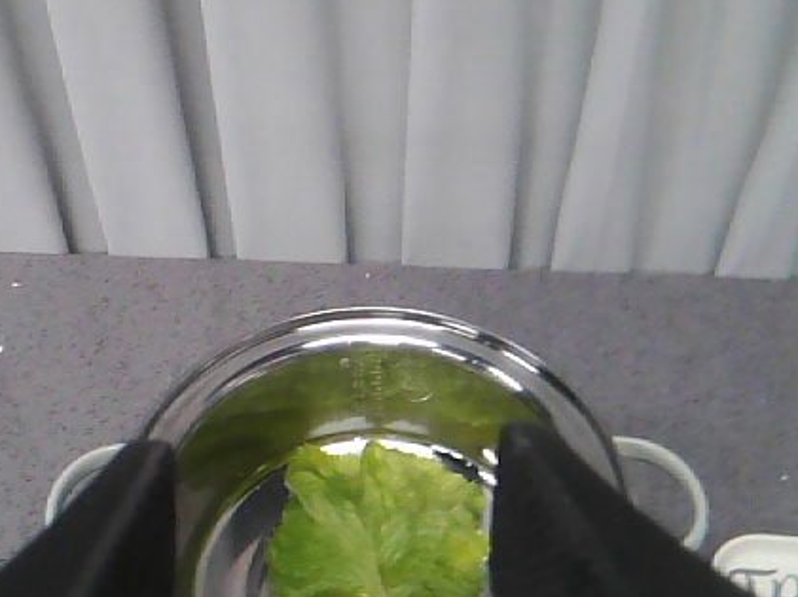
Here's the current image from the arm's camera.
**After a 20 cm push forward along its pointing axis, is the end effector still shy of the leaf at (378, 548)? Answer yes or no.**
Yes.

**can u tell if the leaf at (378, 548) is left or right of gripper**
right

